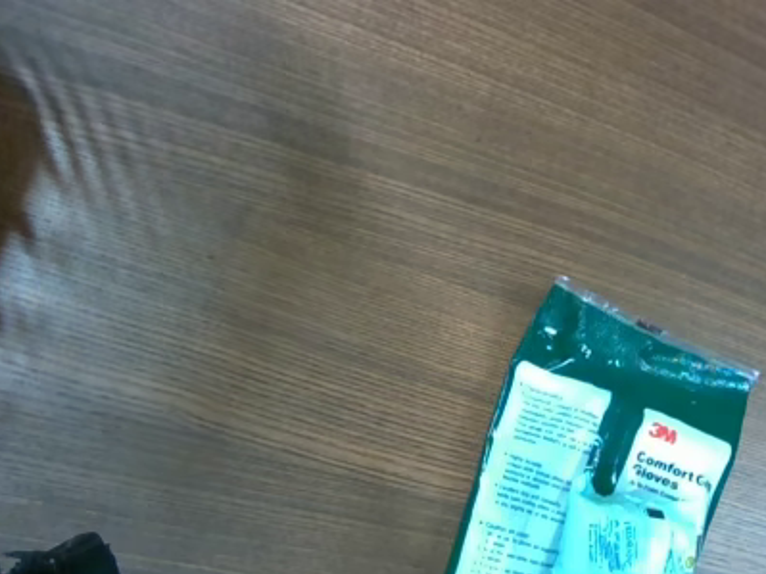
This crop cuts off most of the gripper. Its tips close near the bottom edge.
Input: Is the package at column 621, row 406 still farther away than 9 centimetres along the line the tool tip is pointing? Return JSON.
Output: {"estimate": true}
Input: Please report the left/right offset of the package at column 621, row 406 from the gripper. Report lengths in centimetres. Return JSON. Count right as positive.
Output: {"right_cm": 7.5}
